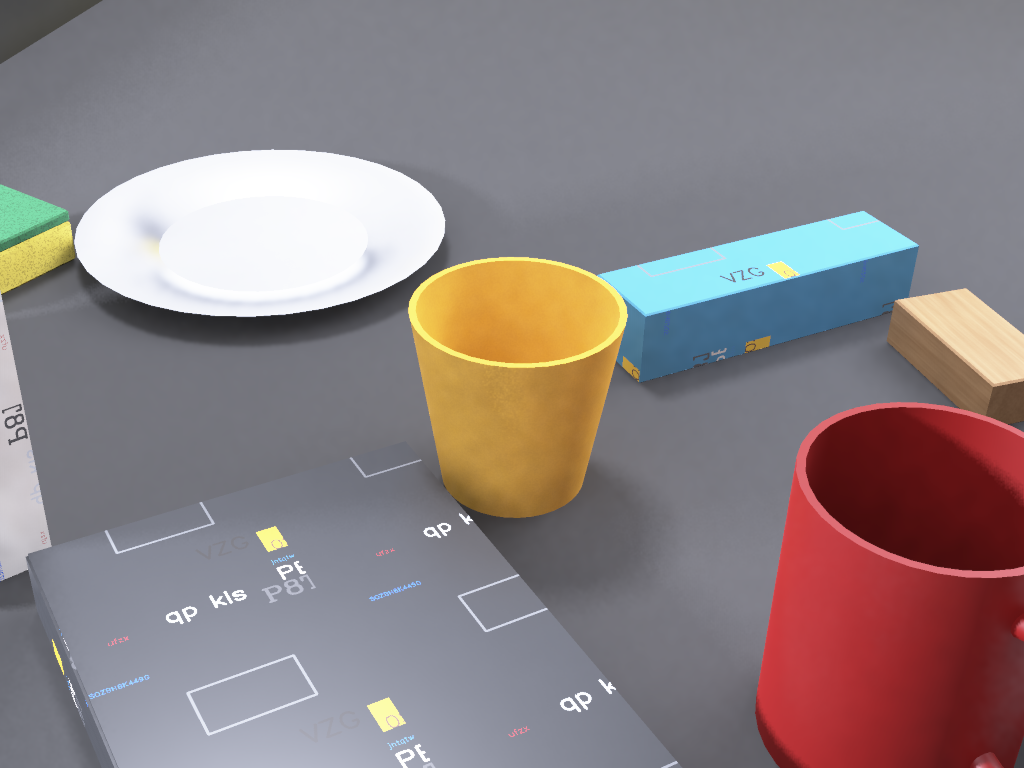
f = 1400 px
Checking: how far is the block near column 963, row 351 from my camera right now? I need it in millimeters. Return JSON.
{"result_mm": 671}
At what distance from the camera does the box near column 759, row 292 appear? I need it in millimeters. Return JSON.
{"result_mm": 695}
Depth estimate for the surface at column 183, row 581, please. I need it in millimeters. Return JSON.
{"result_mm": 516}
